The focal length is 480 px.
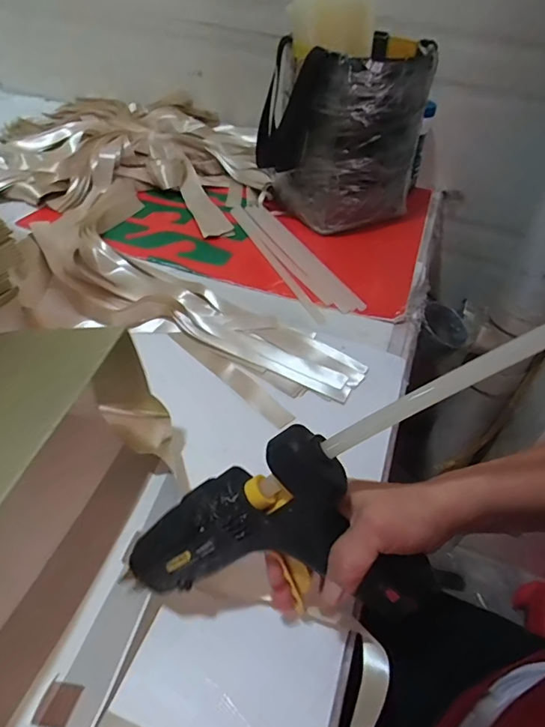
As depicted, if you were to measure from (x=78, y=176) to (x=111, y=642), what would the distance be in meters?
0.680

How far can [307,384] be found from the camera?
0.515m

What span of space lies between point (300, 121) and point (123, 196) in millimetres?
296

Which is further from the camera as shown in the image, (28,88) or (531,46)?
(28,88)

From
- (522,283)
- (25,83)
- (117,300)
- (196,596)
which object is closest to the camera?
(196,596)

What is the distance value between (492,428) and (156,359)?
76.7 cm

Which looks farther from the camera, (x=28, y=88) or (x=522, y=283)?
(x=28, y=88)

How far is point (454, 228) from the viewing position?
37.02 inches

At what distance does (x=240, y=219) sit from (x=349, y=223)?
0.172 metres

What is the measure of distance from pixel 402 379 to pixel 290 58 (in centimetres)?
48.0

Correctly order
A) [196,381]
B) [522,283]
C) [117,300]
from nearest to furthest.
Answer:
[196,381] → [117,300] → [522,283]

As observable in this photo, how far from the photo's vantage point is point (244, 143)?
912mm

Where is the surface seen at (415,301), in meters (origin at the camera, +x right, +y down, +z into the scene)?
(0.190, -0.082, 0.638)

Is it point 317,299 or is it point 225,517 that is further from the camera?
point 317,299

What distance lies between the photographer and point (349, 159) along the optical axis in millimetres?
688

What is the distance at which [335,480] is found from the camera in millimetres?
275

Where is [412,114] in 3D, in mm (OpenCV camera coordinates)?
(197, -349, 674)

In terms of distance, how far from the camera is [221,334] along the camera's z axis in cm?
56.5

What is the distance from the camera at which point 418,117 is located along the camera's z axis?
0.698m

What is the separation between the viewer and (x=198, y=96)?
0.982 metres

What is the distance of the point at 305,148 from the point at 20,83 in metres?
0.838

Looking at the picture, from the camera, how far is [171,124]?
3.027 ft

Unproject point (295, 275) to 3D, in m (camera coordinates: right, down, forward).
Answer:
(0.032, -0.123, 0.674)
